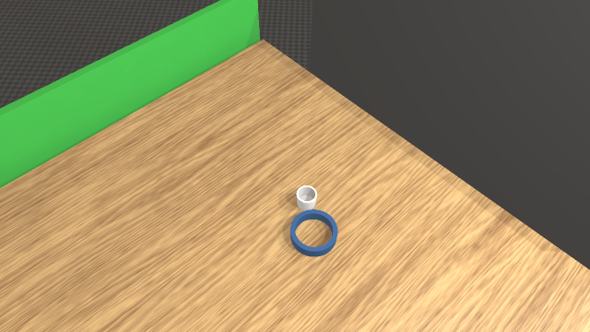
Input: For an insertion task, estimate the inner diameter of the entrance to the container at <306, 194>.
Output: 36 mm
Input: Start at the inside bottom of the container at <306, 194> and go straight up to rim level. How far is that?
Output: 29 mm
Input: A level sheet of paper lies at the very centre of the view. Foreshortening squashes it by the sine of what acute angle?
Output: 53°
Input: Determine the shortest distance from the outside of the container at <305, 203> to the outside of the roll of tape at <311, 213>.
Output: 10 mm
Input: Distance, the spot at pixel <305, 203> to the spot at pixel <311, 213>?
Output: 24 mm
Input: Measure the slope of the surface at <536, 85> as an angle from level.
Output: 90°
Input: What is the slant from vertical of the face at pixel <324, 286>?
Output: 90°
